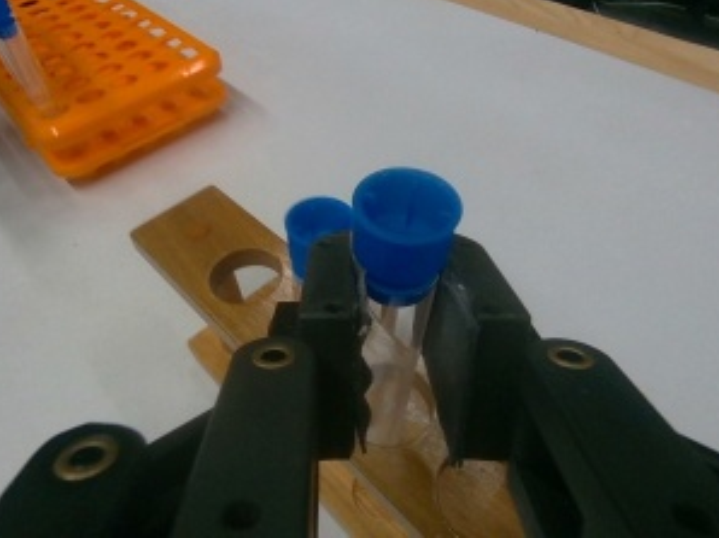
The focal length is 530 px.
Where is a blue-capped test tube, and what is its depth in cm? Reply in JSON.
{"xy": [15, 47], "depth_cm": 27.5}
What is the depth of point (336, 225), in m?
0.101
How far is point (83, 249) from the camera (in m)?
0.295
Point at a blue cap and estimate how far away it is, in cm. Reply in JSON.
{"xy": [406, 218], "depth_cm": 7.4}
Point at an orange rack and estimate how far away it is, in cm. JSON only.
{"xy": [129, 68], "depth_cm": 33.6}
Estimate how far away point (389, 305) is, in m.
0.081
